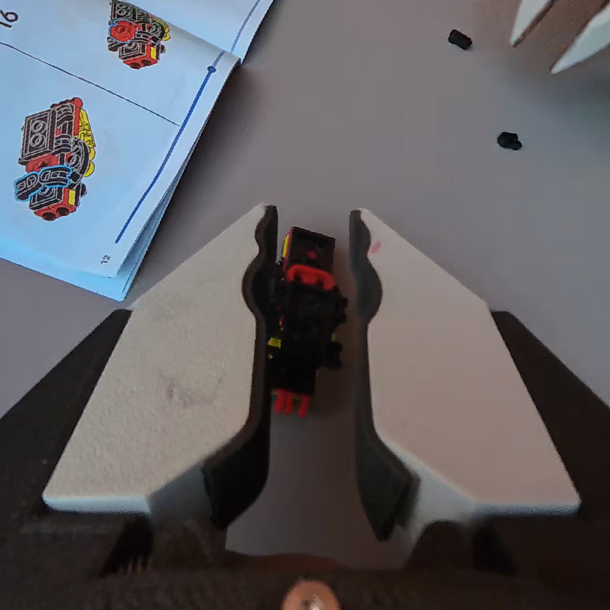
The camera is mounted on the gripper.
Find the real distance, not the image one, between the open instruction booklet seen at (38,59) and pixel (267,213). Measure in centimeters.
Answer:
11.2 cm
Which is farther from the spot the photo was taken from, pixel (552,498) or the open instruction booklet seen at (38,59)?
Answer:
the open instruction booklet seen at (38,59)
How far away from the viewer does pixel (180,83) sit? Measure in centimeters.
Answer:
18.5 cm
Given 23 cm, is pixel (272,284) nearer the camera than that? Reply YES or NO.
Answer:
YES
